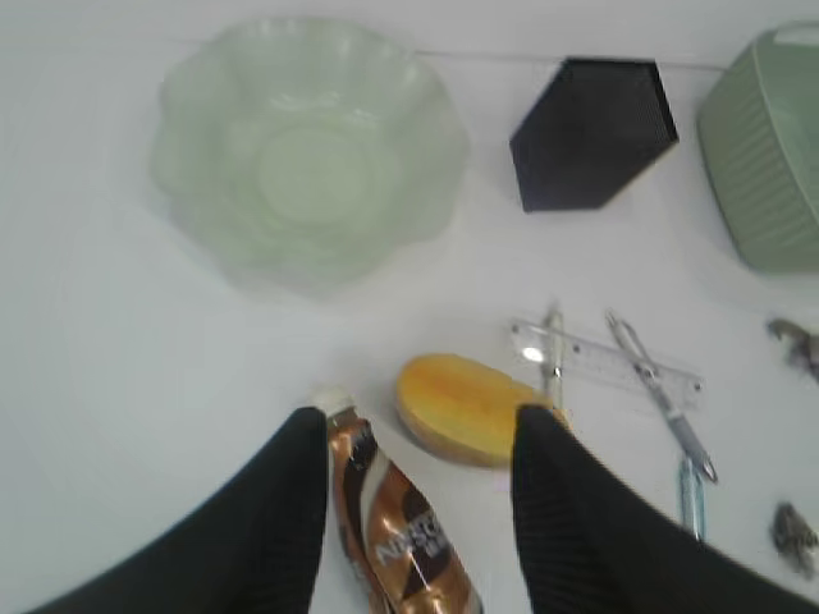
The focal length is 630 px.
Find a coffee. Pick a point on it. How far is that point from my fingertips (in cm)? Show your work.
Where the fingertips would meet: pixel (422, 451), depth: about 12.0 cm
Coffee: pixel (398, 526), depth: about 35.3 cm
Forward = object depth - fingertip depth = 35.3 - 12.0 = 23.3 cm
Right of the fingertips: about -0.9 cm
Down from the fingertips: about 10.2 cm
Total distance = sqrt(forward^2 + right^2 + down^2) = sqrt(23.3^2 + (-0.9)^2 + 10.2^2) = 25.5 cm
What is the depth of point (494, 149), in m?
0.527
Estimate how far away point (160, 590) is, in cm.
6.5
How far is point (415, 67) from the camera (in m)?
0.477
